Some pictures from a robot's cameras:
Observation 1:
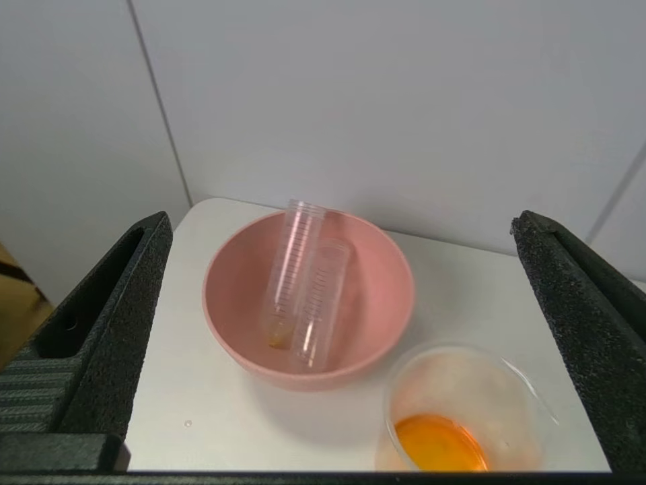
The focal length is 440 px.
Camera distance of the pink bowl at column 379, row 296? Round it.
0.35 m

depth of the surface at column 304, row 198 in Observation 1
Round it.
0.45 m

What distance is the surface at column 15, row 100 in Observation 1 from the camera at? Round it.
0.45 m

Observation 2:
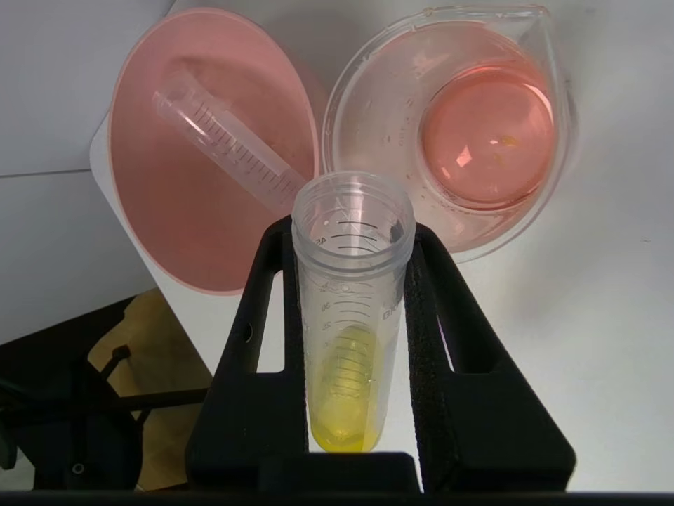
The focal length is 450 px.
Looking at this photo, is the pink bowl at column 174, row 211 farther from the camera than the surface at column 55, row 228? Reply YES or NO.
NO

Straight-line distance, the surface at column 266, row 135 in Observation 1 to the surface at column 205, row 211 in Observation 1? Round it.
0.13 m

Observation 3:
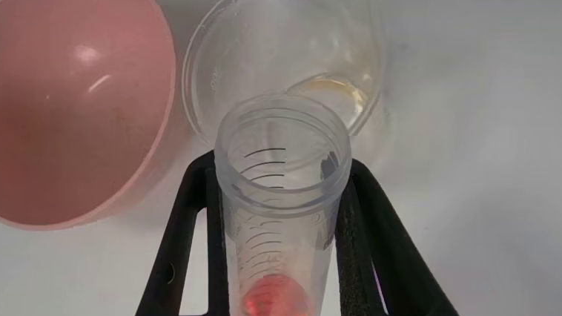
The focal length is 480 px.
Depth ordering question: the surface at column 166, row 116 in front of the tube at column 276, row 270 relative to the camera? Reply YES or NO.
NO

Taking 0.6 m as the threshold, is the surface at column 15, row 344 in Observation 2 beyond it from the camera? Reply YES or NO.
YES

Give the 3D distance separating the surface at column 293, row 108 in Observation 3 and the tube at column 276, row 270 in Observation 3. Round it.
0.04 m

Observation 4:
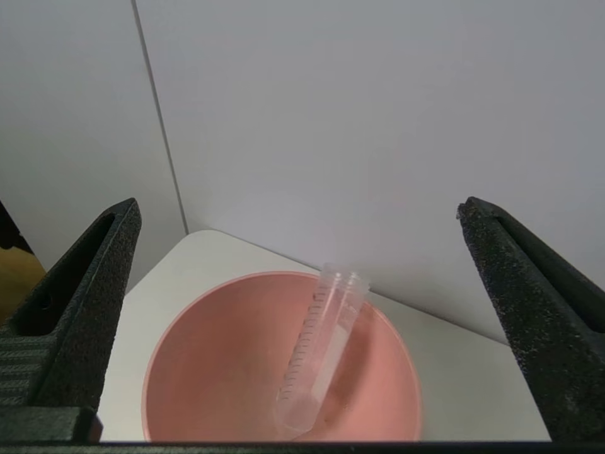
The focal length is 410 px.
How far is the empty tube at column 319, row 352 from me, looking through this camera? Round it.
0.28 m

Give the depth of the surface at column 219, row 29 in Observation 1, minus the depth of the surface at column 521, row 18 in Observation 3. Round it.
0.06 m

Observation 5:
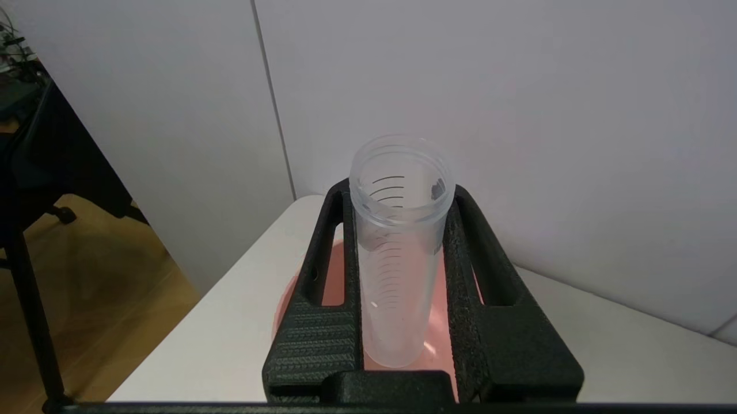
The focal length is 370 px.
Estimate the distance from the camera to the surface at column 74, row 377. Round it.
1.04 m

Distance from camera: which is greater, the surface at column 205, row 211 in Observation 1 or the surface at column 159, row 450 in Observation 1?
The surface at column 205, row 211 in Observation 1

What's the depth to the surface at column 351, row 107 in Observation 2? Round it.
0.17 m

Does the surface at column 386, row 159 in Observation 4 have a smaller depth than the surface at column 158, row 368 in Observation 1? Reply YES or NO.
YES

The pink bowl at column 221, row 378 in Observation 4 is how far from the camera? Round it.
0.28 m

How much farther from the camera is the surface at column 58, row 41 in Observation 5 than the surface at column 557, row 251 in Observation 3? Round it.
0.19 m

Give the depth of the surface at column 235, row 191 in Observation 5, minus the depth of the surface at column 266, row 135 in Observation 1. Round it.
0.10 m

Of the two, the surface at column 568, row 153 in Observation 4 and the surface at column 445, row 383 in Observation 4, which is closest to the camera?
The surface at column 568, row 153 in Observation 4

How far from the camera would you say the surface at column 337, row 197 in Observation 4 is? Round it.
0.31 m

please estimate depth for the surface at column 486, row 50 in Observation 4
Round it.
0.21 m

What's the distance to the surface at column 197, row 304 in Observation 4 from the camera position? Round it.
0.26 m

